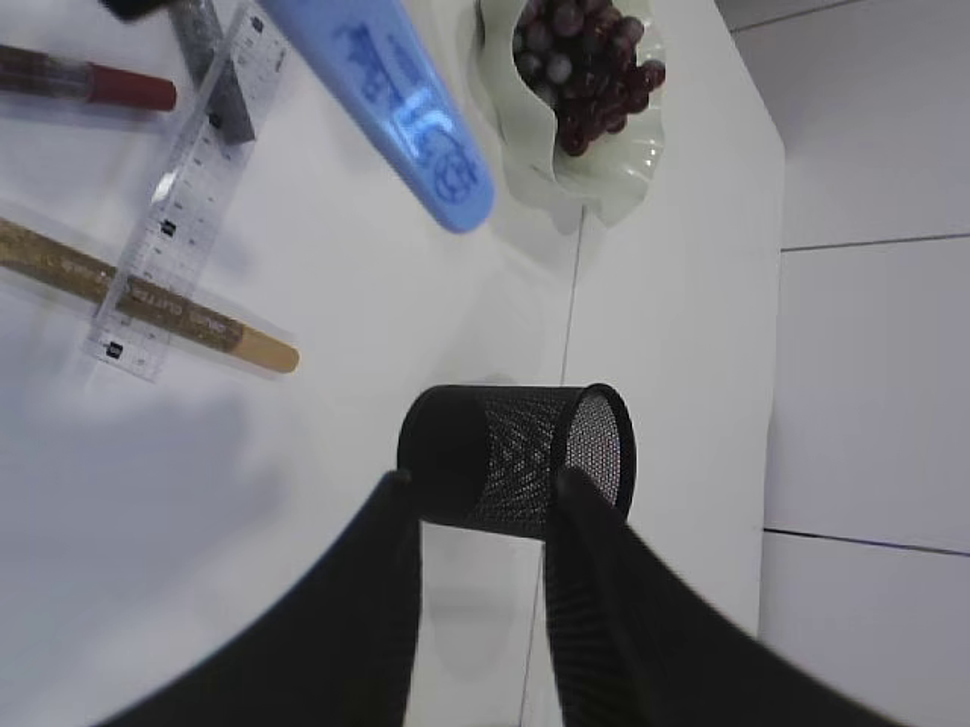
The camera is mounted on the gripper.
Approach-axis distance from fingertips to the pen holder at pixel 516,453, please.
Approximately 0.205 m.
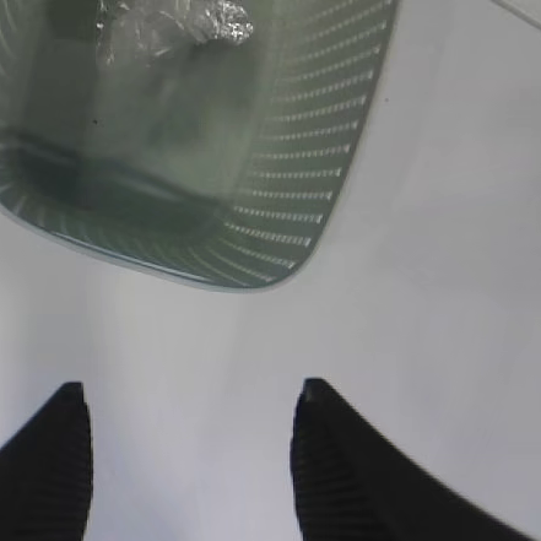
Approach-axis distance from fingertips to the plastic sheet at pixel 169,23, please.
Approximately 0.213 m.
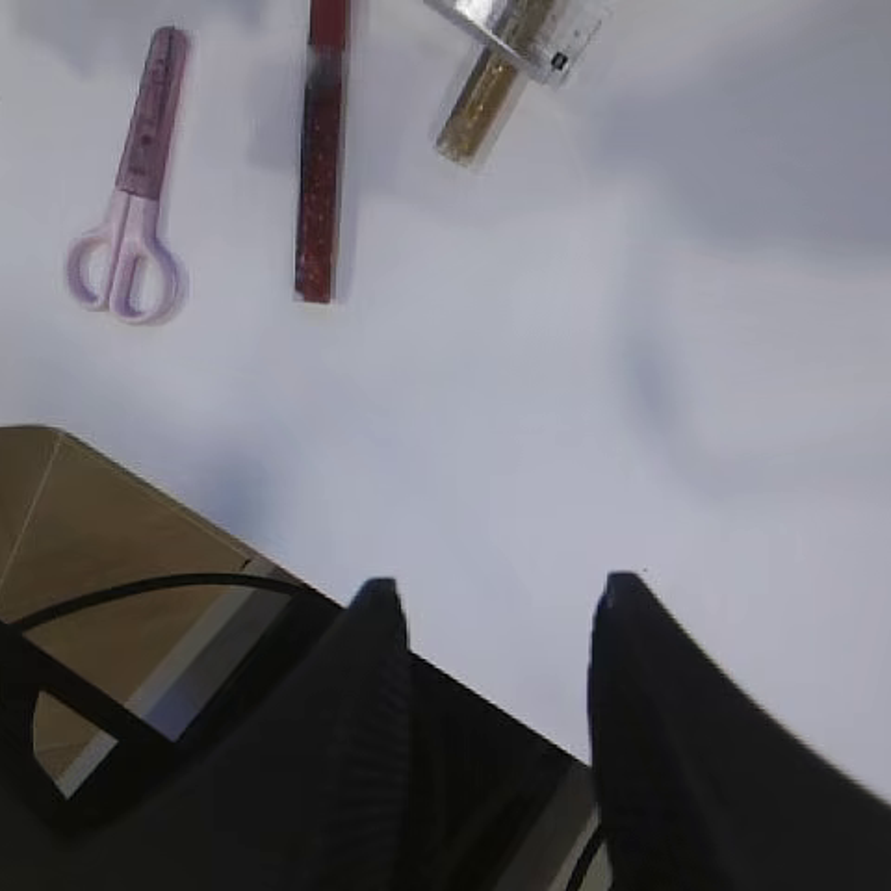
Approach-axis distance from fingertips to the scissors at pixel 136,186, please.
Approximately 0.295 m.
